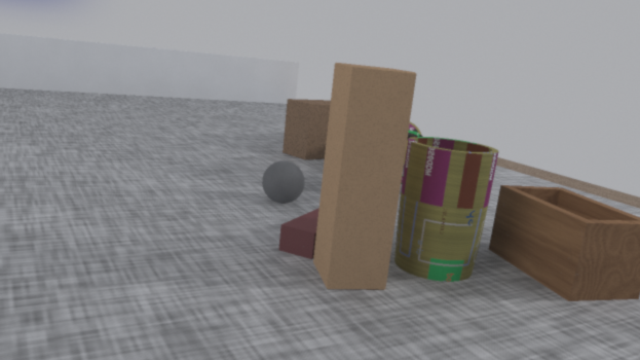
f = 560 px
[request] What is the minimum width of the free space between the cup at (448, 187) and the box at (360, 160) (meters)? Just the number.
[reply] 0.020
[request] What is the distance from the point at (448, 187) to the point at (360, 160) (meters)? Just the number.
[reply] 0.070
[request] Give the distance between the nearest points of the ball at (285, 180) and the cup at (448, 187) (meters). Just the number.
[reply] 0.128
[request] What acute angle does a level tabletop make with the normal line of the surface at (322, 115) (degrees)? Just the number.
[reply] 0
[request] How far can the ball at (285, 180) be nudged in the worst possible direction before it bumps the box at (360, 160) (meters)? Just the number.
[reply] 0.132
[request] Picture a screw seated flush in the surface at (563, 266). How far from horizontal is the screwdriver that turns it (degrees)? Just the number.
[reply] 0
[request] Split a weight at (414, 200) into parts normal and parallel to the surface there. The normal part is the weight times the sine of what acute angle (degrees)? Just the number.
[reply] 1
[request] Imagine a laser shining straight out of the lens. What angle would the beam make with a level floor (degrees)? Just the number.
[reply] 13
